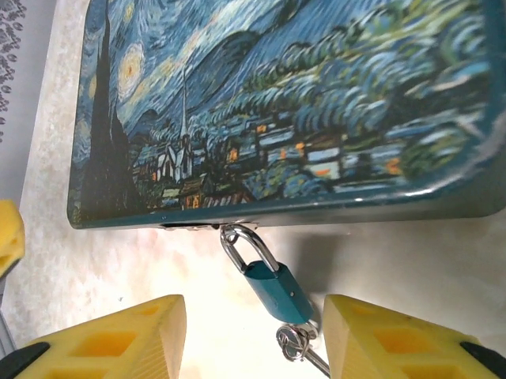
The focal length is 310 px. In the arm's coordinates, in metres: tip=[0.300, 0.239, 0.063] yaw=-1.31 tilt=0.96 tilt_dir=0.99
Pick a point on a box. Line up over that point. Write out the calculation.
Box: pixel (300, 103)
Where the gripper would land: (340, 294)
Offset right in the image ~ 0.034 m, ignoring height (the point only appears left of the landing spot because of the viewpoint)
Offset up in the image ~ 0.047 m
Image right, in the arm's axes = (cos(yaw), sin(yaw)) = (cos(-1.31), sin(-1.31)) = (0.258, -0.966)
Image up, in the arm's axes = (-sin(yaw), cos(yaw)) = (0.966, 0.258)
Move = offset right * image right + offset up * image up = 0.034 * (0.258, -0.966) + 0.047 * (0.966, 0.258) = (0.054, -0.021) m
Target = tip + move = (0.300, 0.239) + (0.054, -0.021) = (0.354, 0.218) m
Distance to move = sqrt(0.054**2 + (-0.021)**2) = 0.058 m
Already lined up (within 0.02 m)? 0.058 >= 0.02, so no
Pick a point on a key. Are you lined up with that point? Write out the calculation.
Key: pixel (296, 345)
Where the gripper would land: (340, 294)
Offset right in the image ~ -0.021 m
Offset up in the image ~ -0.023 m
Image right, in the arm's axes = (cos(yaw), sin(yaw)) = (cos(-1.31), sin(-1.31)) = (0.258, -0.966)
Image up, in the arm's axes = (-sin(yaw), cos(yaw)) = (0.966, 0.258)
Move = offset right * image right + offset up * image up = -0.021 * (0.258, -0.966) + (-0.023) * (0.966, 0.258) = (-0.028, 0.014) m
Target = tip + move = (0.300, 0.239) + (-0.028, 0.014) = (0.272, 0.253) m
Distance to move = sqrt((-0.028)**2 + 0.014**2) = 0.031 m
Lined up (within 0.02 m)? 0.031 >= 0.02, so no
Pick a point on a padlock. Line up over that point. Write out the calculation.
Padlock: pixel (277, 288)
Where the gripper would land: (340, 294)
Offset right in the image ~ -0.011 m
Offset up in the image ~ 0.004 m
Image right, in the arm's axes = (cos(yaw), sin(yaw)) = (cos(-1.31), sin(-1.31)) = (0.258, -0.966)
Image up, in the arm's axes = (-sin(yaw), cos(yaw)) = (0.966, 0.258)
Move = offset right * image right + offset up * image up = -0.011 * (0.258, -0.966) + 0.004 * (0.966, 0.258) = (0.001, 0.012) m
Target = tip + move = (0.300, 0.239) + (0.001, 0.012) = (0.301, 0.251) m
Distance to move = sqrt(0.001**2 + 0.012**2) = 0.012 m
Already lined up (within 0.02 m)? 0.012 < 0.02, so yes
